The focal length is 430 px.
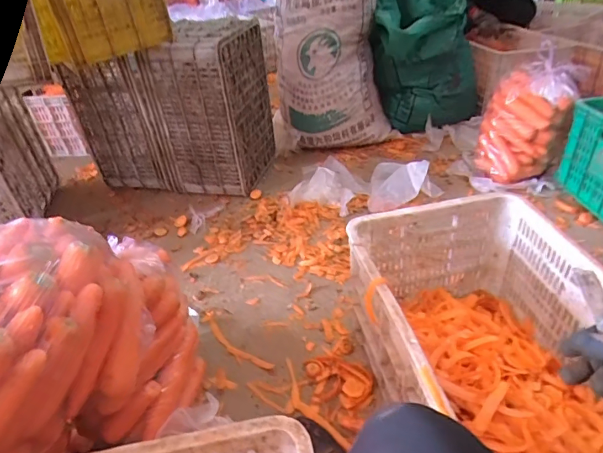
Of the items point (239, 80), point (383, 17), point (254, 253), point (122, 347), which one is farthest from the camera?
point (383, 17)

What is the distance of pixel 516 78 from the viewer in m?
1.310

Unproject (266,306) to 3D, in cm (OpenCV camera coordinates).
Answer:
(-8.3, 19.4, 104.1)

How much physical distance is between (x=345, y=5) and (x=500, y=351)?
1.261 metres

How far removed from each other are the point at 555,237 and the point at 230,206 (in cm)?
95.2

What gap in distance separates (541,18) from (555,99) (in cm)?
121.7

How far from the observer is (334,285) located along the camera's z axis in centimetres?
109.3

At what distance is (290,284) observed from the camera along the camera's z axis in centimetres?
110.5

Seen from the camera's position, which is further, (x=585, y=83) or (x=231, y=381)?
(x=585, y=83)

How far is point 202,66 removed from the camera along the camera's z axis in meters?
1.248

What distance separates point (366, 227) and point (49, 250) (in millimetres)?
533

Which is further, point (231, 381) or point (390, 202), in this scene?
point (390, 202)

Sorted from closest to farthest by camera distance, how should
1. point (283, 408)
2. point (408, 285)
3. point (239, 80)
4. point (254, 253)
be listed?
point (283, 408)
point (408, 285)
point (254, 253)
point (239, 80)

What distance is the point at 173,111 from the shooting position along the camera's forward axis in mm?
1339

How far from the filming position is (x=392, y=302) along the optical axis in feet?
2.131

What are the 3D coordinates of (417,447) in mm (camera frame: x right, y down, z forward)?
(86, 163, 318)

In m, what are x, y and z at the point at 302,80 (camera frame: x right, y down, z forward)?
(0.003, -0.531, 1.567)

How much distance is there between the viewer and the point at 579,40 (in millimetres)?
1813

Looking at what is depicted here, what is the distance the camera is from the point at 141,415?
2.318 ft

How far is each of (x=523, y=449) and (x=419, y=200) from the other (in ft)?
2.757

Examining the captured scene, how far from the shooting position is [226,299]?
1077 mm

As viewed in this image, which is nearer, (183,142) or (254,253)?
(254,253)

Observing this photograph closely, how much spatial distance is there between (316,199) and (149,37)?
2.157ft
